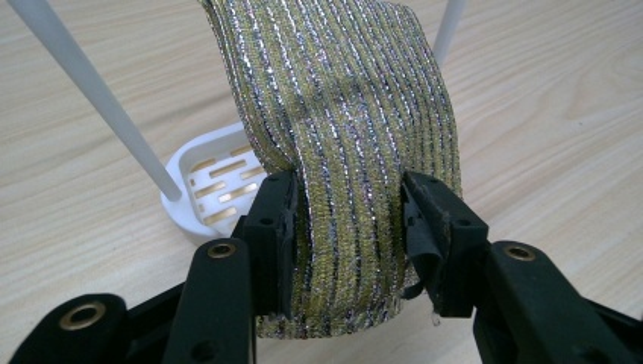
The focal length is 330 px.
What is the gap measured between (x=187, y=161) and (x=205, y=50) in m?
0.12

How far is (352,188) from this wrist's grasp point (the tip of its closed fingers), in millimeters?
19

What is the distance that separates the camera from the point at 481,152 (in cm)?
21.7

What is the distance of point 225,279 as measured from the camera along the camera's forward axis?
0.06m

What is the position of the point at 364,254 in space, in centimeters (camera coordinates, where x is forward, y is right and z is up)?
(9.3, 1.2, -2.0)

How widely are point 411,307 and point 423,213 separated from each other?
0.328 ft

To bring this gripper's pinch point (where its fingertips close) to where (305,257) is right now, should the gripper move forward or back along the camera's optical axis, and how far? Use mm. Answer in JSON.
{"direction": "back", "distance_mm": 21}

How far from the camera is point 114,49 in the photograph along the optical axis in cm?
26.4

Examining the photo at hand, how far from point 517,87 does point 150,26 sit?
0.994ft

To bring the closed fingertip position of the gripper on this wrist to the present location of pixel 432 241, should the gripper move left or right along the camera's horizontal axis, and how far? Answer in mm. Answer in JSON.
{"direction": "right", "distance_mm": 17}

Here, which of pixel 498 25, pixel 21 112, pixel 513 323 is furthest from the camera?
pixel 498 25

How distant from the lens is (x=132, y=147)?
126 mm

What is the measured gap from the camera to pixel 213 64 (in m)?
0.26

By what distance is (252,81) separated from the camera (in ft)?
0.32

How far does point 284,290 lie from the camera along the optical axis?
0.08 m

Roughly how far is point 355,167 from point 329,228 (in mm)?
19

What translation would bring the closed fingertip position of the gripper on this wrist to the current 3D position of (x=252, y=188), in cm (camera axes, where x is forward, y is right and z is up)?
(7.4, -4.9, 0.4)

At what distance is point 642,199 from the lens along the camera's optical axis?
0.20 meters

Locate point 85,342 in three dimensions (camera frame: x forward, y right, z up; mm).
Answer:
(49, -36, -24)

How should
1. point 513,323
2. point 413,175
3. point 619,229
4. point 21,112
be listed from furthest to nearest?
point 21,112, point 619,229, point 413,175, point 513,323

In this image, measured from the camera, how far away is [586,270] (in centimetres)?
17.7

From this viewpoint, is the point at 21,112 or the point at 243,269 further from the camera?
the point at 21,112

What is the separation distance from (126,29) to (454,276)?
1.049ft

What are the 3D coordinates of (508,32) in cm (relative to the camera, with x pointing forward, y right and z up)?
(28.2, 16.1, 12.9)

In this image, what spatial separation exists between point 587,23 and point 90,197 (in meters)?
0.41

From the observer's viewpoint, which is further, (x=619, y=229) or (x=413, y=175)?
(x=619, y=229)

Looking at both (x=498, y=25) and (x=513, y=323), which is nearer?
(x=513, y=323)
